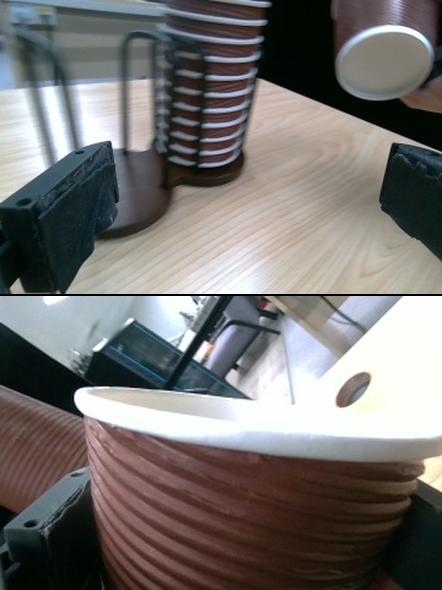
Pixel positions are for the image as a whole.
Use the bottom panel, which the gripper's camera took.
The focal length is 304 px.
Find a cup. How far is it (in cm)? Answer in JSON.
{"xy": [248, 526], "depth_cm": 5.5}
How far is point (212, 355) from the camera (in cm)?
322.7
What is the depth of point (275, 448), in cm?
4.8
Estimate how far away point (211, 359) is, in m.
3.236
